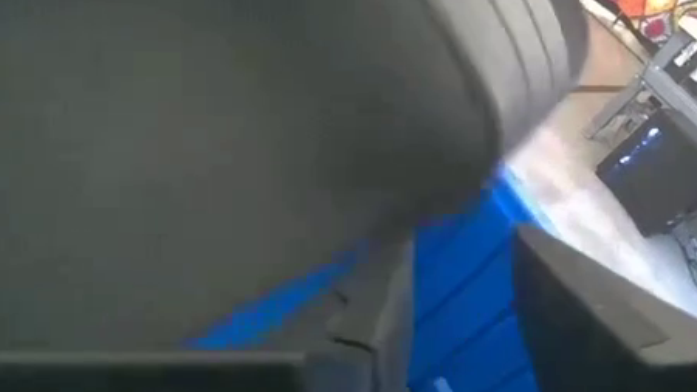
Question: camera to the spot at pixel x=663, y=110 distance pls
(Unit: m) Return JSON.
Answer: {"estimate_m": 2.336}

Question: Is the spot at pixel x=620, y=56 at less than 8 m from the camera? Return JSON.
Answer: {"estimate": true}

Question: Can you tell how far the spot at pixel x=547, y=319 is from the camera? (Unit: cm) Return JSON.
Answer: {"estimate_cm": 8.0}

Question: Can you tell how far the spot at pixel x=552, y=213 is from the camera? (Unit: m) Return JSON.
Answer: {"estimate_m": 2.197}

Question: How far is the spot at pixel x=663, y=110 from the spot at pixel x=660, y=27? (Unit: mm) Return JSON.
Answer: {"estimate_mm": 2828}

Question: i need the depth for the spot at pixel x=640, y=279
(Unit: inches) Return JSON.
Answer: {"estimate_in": 85.0}

